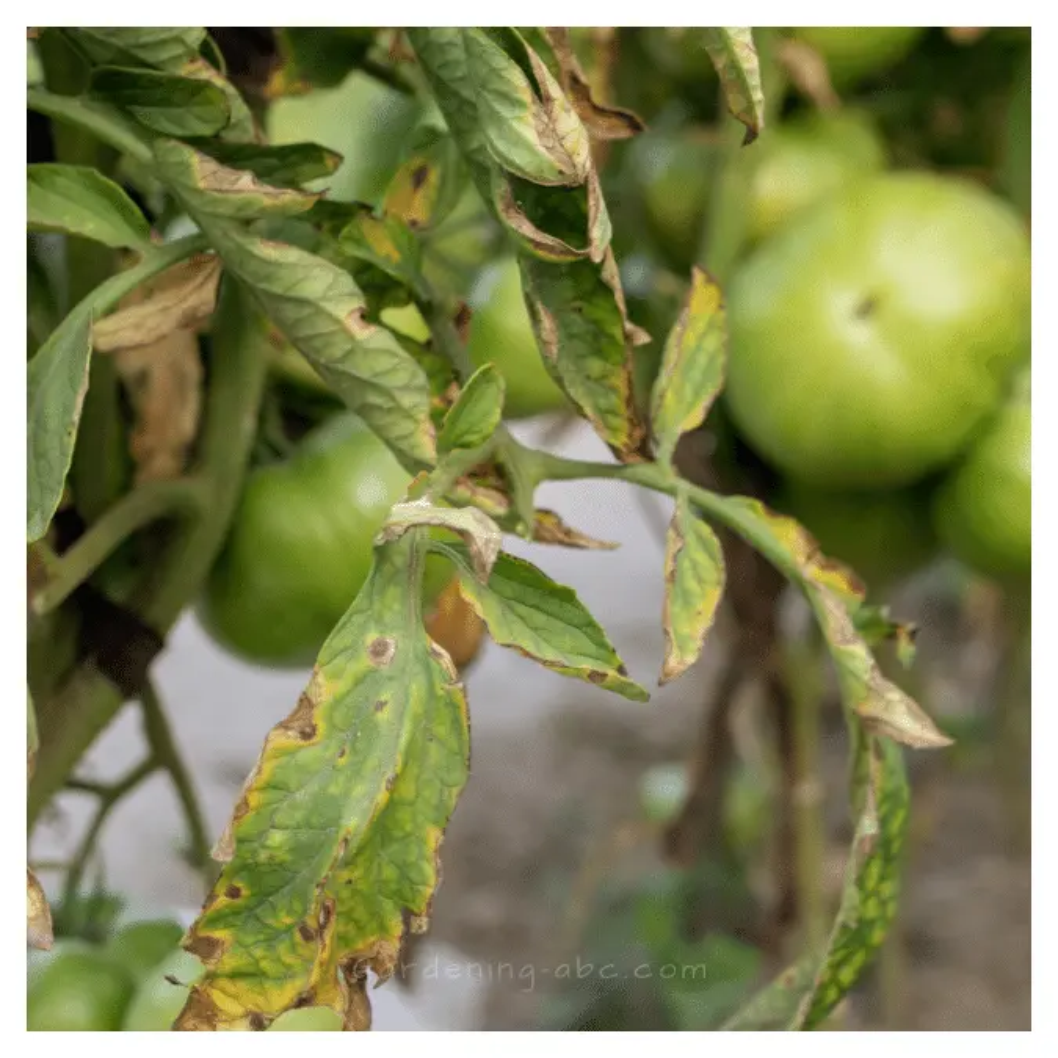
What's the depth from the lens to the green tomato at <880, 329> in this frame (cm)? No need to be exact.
52 centimeters

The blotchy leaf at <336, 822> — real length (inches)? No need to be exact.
3 inches

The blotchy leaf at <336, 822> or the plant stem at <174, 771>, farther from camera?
the plant stem

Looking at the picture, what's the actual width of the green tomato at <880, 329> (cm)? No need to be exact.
9 centimeters

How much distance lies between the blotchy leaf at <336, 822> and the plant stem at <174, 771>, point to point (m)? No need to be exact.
0.19 meters

